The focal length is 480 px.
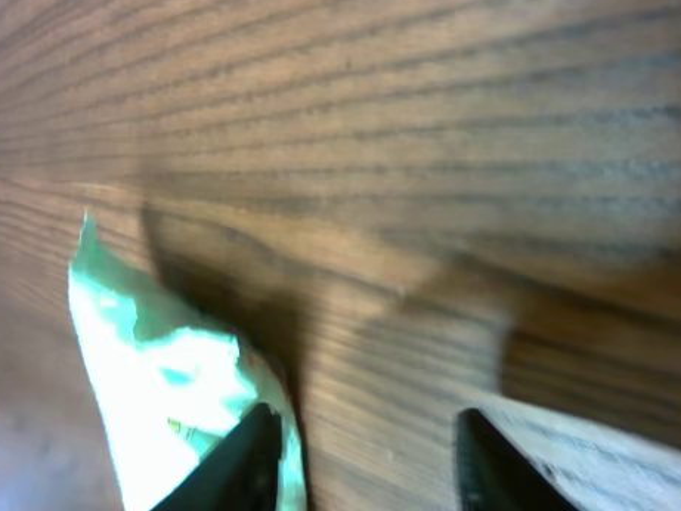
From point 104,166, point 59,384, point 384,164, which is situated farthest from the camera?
point 59,384

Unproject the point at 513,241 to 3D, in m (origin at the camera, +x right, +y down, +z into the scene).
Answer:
(0.033, -0.003, 0.090)

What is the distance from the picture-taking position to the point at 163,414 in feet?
0.436

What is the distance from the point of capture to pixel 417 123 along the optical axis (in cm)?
9.5

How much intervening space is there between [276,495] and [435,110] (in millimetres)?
81

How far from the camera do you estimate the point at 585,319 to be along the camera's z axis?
0.086m

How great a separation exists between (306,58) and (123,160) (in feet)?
0.276

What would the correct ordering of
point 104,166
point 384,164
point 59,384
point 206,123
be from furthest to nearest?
point 59,384
point 104,166
point 206,123
point 384,164

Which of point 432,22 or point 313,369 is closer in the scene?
point 432,22

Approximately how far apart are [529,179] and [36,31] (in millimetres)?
172

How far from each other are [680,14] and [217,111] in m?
0.102

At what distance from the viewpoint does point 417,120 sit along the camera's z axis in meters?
0.095

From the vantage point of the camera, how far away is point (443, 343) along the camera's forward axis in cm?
10.6

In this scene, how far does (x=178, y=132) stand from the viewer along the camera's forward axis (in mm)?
140

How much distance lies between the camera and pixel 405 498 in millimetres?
129

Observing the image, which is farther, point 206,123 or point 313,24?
point 206,123

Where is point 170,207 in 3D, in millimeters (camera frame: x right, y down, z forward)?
(-52, -15, 153)

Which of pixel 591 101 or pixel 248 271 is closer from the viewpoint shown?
pixel 591 101

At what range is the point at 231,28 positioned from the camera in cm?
11.7

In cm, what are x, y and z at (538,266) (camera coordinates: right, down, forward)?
(3.8, 0.2, 8.8)

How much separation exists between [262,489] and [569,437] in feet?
0.202

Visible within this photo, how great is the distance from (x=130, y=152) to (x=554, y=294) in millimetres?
133

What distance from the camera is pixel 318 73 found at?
105mm
